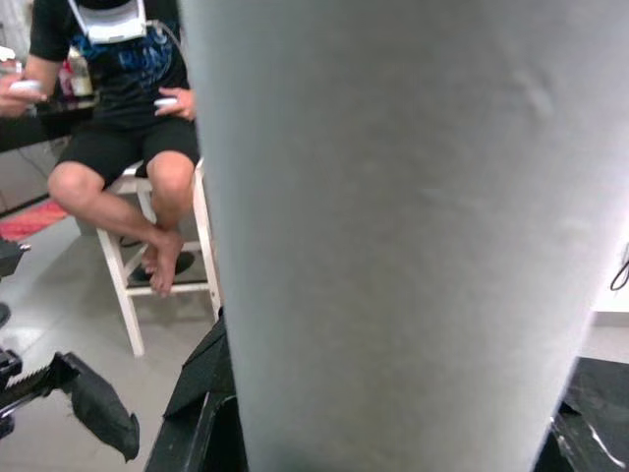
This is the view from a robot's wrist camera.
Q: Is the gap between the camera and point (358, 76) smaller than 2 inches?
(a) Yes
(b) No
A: (a)
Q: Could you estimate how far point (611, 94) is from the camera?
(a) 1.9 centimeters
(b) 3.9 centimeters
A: (b)
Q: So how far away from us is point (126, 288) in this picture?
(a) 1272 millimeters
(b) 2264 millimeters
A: (a)
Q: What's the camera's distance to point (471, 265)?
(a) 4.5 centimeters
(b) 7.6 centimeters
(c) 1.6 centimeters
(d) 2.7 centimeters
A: (a)
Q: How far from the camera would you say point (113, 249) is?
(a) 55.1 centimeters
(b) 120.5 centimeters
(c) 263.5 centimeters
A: (b)
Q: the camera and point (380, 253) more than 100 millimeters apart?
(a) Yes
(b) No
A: (b)
